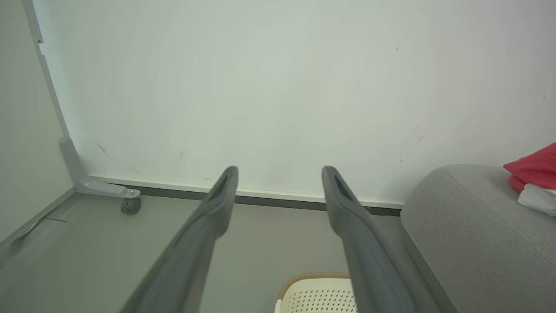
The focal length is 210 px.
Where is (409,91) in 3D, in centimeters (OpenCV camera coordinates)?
(38.2, -21.7, 60.6)

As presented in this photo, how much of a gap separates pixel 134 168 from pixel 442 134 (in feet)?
3.42

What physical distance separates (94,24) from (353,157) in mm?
823

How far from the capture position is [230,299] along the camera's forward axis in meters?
0.52

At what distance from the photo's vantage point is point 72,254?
53.7 centimetres

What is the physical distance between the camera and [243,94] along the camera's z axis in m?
0.60

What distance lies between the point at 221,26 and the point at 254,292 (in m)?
0.69

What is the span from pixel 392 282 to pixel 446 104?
0.77 m

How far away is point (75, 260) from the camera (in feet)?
1.72

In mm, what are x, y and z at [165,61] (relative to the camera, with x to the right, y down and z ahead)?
(-307, -281, 552)

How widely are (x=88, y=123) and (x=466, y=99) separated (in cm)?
116.9

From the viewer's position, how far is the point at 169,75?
57.0 centimetres

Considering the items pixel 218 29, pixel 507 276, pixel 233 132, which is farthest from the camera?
pixel 233 132

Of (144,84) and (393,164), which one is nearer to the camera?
(144,84)

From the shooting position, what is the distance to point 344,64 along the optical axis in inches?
22.37

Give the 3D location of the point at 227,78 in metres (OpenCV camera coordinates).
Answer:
(-0.143, -0.241, 0.578)

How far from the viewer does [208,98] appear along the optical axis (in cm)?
60.3

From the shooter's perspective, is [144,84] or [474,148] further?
[474,148]

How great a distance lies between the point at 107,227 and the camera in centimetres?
62.3

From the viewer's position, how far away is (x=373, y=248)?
7.0cm

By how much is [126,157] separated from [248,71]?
19.73 inches

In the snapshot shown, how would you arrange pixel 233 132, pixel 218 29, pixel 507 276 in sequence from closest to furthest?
pixel 507 276 < pixel 218 29 < pixel 233 132
